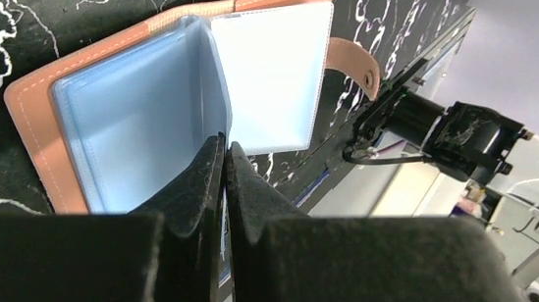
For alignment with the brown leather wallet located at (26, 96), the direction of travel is left.
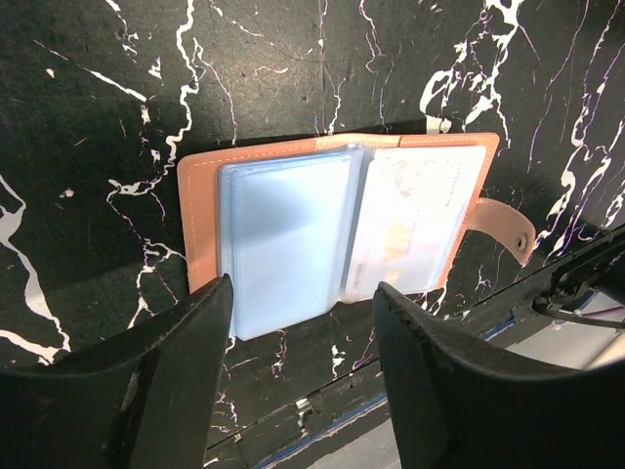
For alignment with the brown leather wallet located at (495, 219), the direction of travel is right.
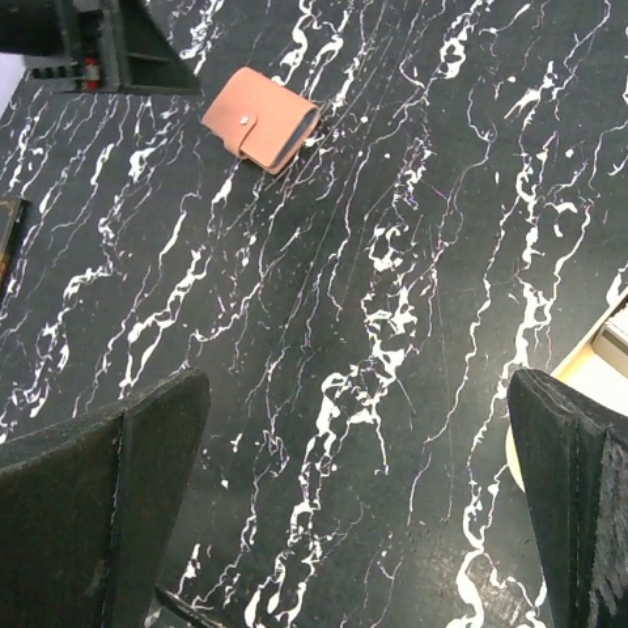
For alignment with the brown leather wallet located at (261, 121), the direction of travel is left.
